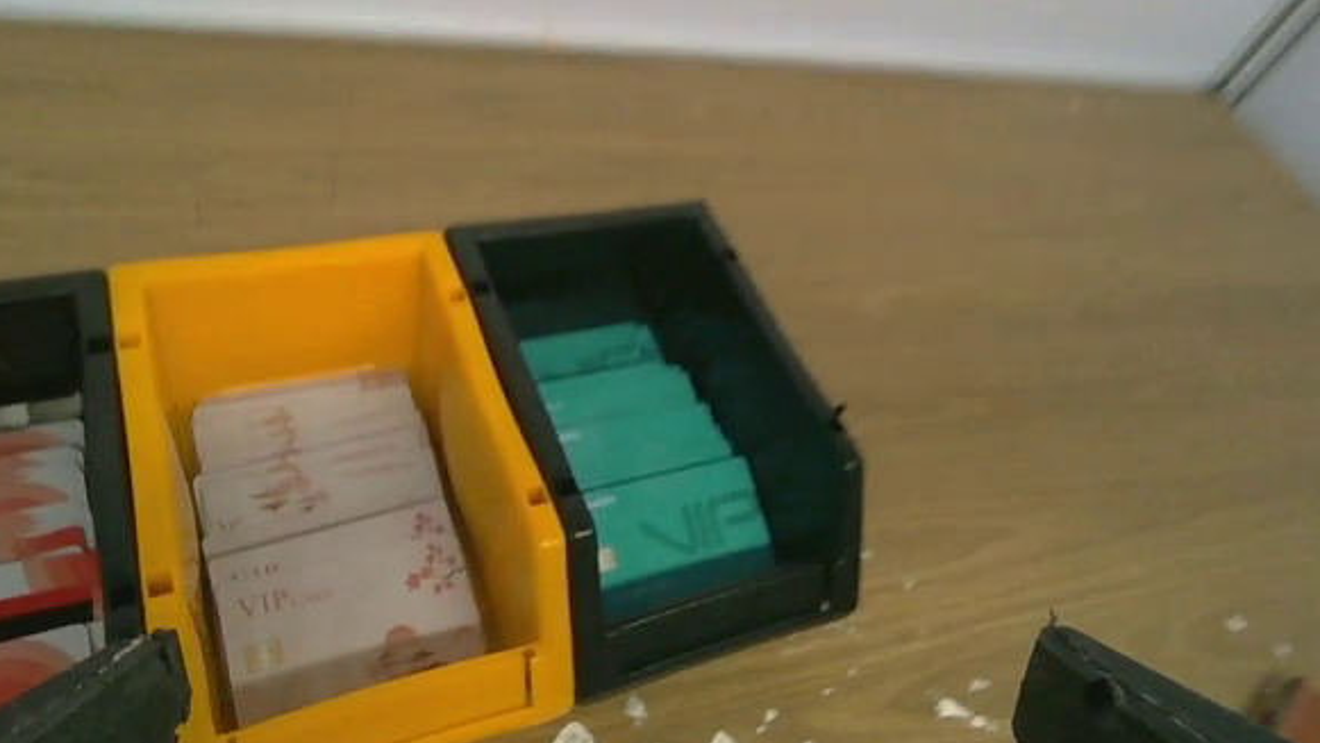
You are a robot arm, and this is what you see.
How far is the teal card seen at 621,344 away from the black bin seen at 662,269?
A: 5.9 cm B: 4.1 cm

B

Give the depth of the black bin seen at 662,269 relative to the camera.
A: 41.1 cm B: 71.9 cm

A

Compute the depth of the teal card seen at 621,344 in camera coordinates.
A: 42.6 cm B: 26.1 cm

A

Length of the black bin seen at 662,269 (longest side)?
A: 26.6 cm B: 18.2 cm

B

